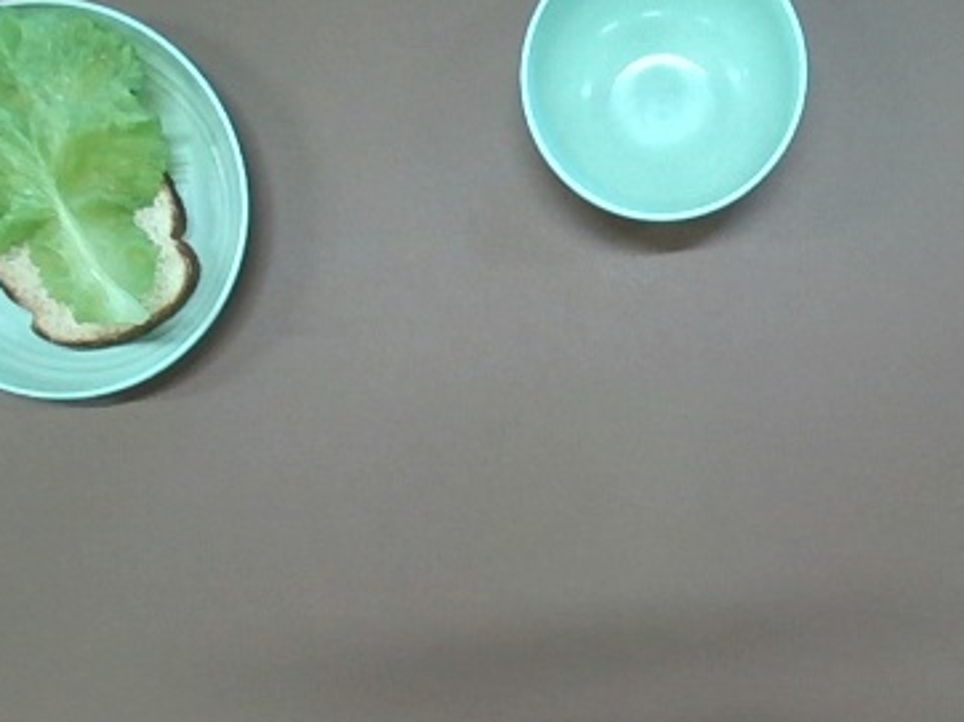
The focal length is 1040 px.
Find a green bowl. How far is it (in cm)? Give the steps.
Location: (667, 41)
Edges: (520, 73), (805, 73)
Size in the image = 805 - 520 = 285 px
Actual size: about 13.7 cm
Distance = focal length * actual size / size in the image = 1040 * 13.7 / 285 = 50.0 cm
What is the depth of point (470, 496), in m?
0.557
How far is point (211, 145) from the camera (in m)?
0.532
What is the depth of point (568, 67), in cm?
51.3
